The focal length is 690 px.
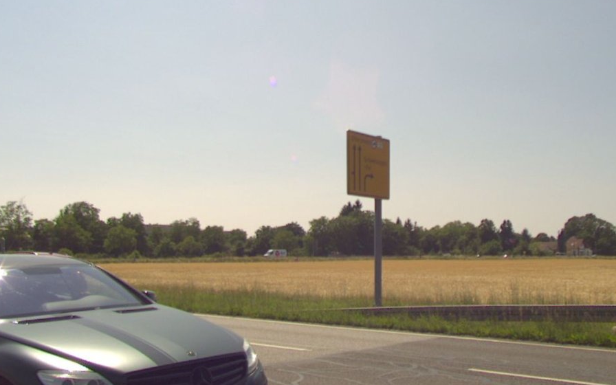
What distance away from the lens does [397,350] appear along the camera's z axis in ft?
36.1

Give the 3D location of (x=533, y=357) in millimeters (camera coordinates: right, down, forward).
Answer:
(3324, 2366, 9943)

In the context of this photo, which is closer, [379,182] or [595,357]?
[595,357]

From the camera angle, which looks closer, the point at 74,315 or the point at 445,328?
the point at 74,315

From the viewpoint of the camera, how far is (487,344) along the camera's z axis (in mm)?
12113

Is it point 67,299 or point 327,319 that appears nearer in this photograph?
point 67,299

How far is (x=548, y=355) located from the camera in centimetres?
1036

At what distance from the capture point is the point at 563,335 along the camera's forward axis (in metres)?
12.0

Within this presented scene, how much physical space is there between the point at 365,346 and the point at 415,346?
0.85 metres

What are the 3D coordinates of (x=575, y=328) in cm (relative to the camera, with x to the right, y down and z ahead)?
(484, 237, 1223)

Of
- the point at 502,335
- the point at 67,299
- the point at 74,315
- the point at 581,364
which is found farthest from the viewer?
the point at 502,335

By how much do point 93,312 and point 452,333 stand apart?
881cm

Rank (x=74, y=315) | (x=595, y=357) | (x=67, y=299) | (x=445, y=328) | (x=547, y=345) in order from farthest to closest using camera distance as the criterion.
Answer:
(x=445, y=328)
(x=547, y=345)
(x=595, y=357)
(x=67, y=299)
(x=74, y=315)

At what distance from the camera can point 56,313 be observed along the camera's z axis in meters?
5.84

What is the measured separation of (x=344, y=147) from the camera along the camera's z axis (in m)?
19.1

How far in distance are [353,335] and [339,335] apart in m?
0.29

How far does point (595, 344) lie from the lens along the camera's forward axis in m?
11.6

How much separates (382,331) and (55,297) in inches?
342

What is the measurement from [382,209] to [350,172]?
176 centimetres

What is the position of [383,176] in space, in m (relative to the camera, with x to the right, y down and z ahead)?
(2.31, -0.48, 20.96)

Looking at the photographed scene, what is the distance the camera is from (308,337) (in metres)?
12.9

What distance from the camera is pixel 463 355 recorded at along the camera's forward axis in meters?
10.3

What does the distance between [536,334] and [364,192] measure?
27.4 feet
